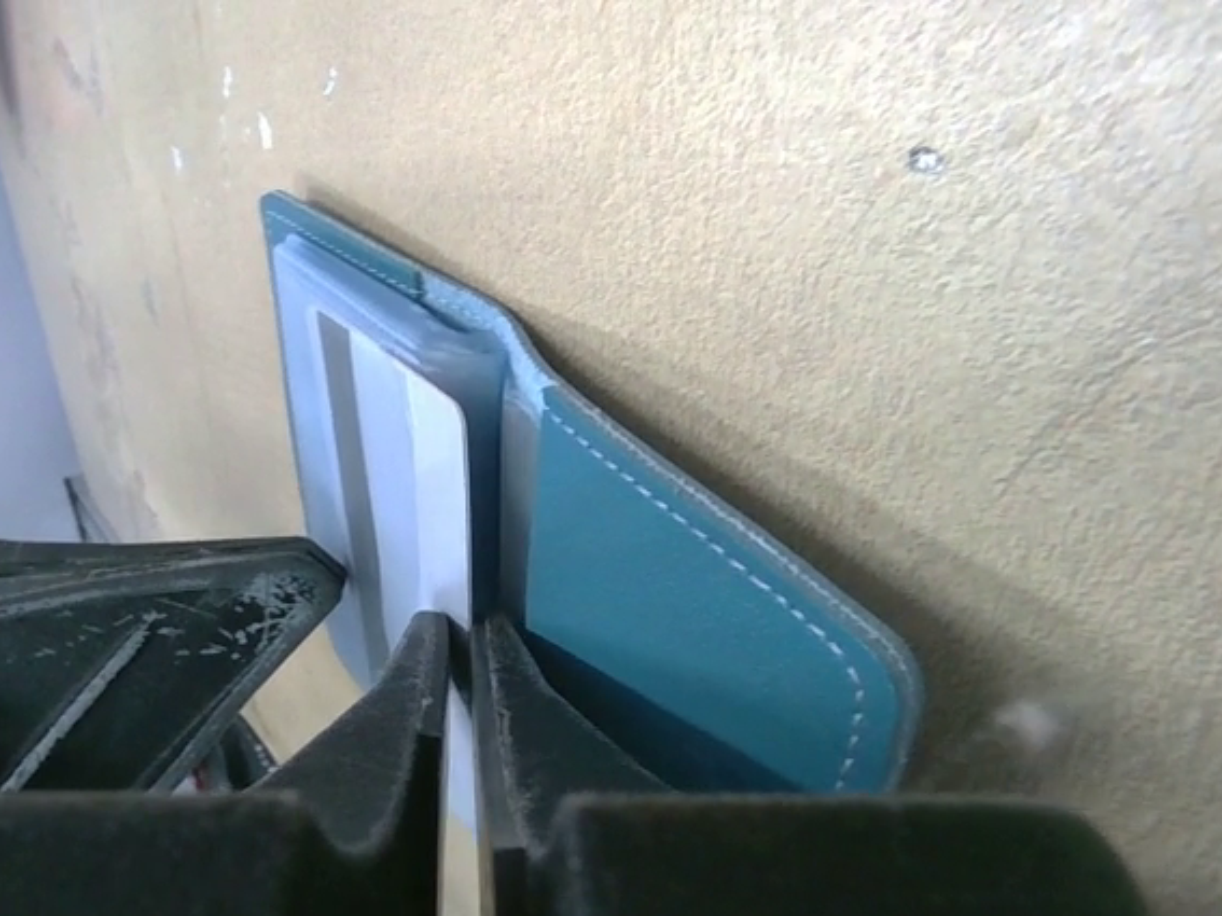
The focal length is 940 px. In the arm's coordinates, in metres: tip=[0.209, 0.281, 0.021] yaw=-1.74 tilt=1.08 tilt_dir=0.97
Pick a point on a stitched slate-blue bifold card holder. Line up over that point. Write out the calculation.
Stitched slate-blue bifold card holder: pixel (490, 501)
Where the gripper would land: (532, 604)
Error right in the picture ≈ 0.006 m (as if seen from straight overhead; perspective puts the point's pixel left of the landing spot)
Error up in the picture ≈ 0.025 m
Picture right, in the arm's axes = (cos(yaw), sin(yaw)) = (cos(-1.74), sin(-1.74)) = (-0.168, -0.986)
Picture up, in the arm's axes = (-sin(yaw), cos(yaw)) = (0.986, -0.168)
Move = error right × picture right + error up × picture up = 0.006 × (-0.168, -0.986) + 0.025 × (0.986, -0.168) = (0.024, -0.010) m
Goal = tip + move = (0.209, 0.281) + (0.024, -0.010) = (0.233, 0.271) m
Length of the move = √(0.024² + (-0.010)²) = 0.026 m
Already lined up (within 0.02 m)? 0.026 ≥ 0.02, so no
